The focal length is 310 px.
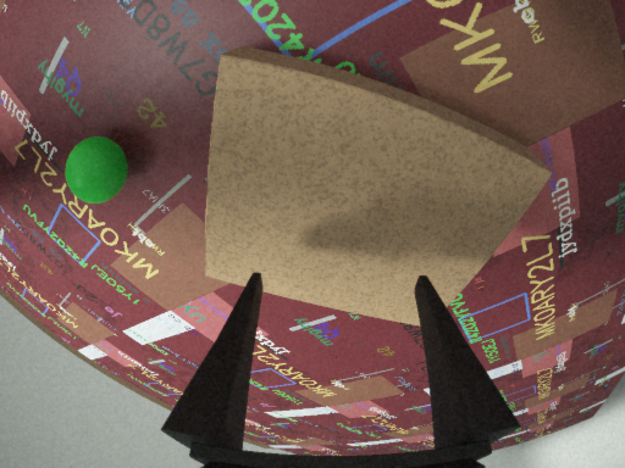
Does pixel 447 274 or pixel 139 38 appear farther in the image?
pixel 447 274

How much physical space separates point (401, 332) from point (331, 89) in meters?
0.233

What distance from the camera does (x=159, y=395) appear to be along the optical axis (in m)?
0.557

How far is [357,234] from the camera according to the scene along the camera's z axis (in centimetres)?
16.5

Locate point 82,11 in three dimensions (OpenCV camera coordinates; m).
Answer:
(-0.134, -0.130, 0.113)

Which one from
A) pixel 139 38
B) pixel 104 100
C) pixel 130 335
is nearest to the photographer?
pixel 139 38

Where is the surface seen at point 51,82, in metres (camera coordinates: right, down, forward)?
(-0.178, -0.104, 0.142)

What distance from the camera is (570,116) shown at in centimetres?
12.8

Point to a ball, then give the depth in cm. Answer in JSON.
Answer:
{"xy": [97, 170], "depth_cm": 14.6}

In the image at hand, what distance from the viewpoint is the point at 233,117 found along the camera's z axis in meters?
0.128

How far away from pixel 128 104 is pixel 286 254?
134 millimetres

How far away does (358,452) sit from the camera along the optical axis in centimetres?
73.7

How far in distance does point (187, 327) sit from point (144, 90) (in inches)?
10.00

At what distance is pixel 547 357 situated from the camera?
0.308 meters

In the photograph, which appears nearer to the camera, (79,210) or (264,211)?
(264,211)

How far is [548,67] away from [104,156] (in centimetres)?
25.2

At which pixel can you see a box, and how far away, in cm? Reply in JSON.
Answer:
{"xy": [353, 187], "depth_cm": 14.6}

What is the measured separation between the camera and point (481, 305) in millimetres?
242

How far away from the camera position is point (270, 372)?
368 millimetres
